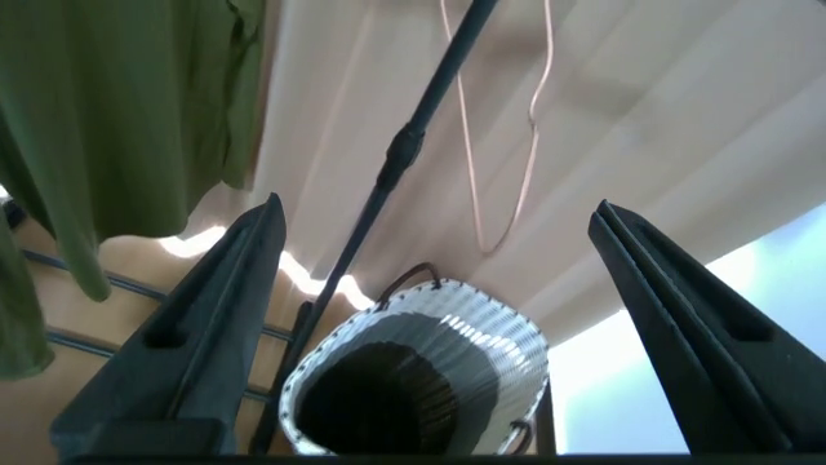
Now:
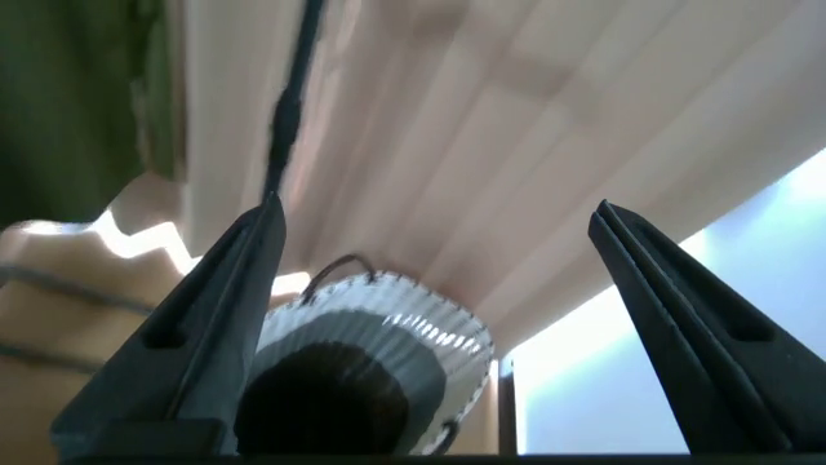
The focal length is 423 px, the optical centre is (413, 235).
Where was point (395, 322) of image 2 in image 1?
[450, 324]
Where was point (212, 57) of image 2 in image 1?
[297, 74]
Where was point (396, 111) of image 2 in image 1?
[465, 127]
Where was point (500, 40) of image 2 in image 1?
[574, 65]
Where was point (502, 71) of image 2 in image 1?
[572, 93]
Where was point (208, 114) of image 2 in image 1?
[283, 126]
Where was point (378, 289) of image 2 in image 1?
[440, 295]
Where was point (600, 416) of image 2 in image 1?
[646, 419]
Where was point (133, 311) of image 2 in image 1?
hidden
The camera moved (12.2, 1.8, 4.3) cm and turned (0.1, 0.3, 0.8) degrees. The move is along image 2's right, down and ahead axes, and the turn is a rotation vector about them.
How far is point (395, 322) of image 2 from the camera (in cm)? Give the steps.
Same point in image 1: (450, 324)
Lens distortion: small
Without the rotation = (450, 324) rotated by (-0.1, -0.3, -0.8) degrees = (449, 324)
Shift in x = 449 - 395 = 54 px
Pixels from centre = 449 - 413 = 36 px
Depth = (focal length * move right - pixels from centre * move ahead) / shift = (423 * 12.2 - 36 * 4.3) / 54 = (5160.6 - 154.8) / 54 = 5005.8 / 54 = 92.7 cm
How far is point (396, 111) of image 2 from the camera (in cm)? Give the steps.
Same point in image 1: (465, 127)
Lens distortion: small
Without the rotation = (465, 127) rotated by (-0.1, -0.3, -0.8) degrees = (461, 127)
Shift in x = 461 - 396 = 65 px
Pixels from centre = 461 - 413 = 48 px
Depth = (focal length * move right - pixels from centre * move ahead) / shift = (423 * 12.2 - 48 * 4.3) / 65 = (5160.6 - 206.4) / 65 = 4954.2 / 65 = 76.2 cm
